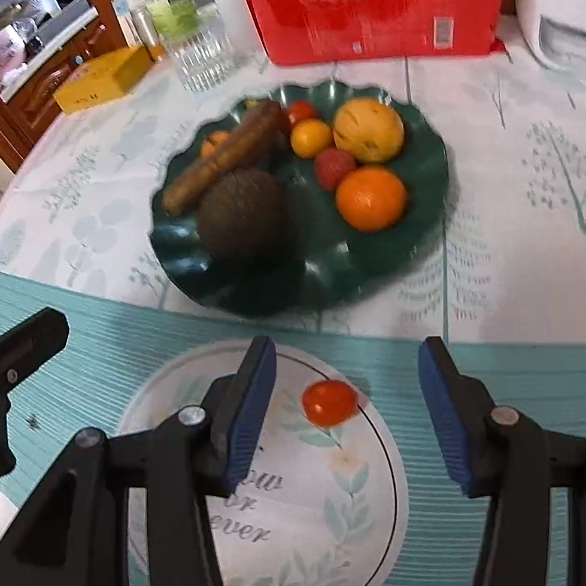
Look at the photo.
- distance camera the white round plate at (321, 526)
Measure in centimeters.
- 16.5 cm.
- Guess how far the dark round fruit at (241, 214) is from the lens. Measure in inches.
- 8.6 in.
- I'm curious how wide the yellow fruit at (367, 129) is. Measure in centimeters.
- 5.9 cm.
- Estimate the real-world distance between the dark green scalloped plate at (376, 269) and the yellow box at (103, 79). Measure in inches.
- 20.9 in.
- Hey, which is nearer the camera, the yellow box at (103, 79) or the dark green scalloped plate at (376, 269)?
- The dark green scalloped plate.
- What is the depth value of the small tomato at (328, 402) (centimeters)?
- 18.4 cm.
